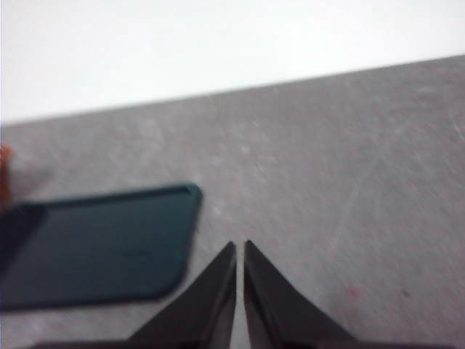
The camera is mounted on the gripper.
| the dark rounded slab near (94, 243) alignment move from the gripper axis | 6 in to the left; 5 in down |
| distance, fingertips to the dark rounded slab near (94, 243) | 11 in |
